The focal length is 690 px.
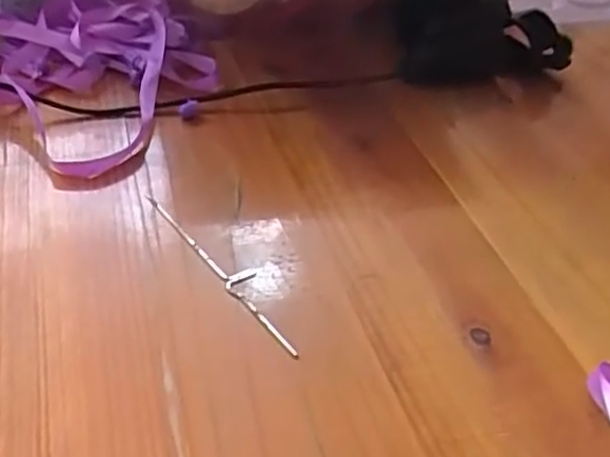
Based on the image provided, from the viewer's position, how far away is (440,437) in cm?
25.3

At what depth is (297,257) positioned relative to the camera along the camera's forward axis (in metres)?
0.317

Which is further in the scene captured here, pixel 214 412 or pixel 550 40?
pixel 550 40

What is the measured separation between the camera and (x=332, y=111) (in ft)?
1.386

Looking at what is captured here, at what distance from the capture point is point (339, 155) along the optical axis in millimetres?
388

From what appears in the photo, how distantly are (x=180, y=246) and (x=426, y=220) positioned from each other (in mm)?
122

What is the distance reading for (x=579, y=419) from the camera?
259mm

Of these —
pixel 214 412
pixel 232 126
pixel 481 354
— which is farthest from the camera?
pixel 232 126

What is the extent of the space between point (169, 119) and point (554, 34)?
27.1cm

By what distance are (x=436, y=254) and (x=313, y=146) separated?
4.35 inches

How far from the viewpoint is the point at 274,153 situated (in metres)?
0.392

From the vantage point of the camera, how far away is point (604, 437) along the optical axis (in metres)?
0.253

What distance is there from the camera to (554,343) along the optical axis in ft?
0.948

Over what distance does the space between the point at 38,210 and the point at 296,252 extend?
0.128 m

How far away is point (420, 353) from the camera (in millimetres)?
284

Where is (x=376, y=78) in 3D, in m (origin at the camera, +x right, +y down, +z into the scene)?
(0.046, -0.097, 0.446)

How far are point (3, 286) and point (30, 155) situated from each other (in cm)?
10.8

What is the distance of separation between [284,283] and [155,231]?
69mm

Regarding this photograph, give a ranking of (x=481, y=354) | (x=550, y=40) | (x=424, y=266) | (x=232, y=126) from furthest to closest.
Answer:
1. (x=550, y=40)
2. (x=232, y=126)
3. (x=424, y=266)
4. (x=481, y=354)

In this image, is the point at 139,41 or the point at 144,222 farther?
the point at 139,41

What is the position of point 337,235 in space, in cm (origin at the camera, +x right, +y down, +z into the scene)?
(1.6, 0.3, 33.0)

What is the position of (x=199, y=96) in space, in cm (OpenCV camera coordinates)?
(-6.4, -8.0, 41.8)

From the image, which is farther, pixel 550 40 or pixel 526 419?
pixel 550 40
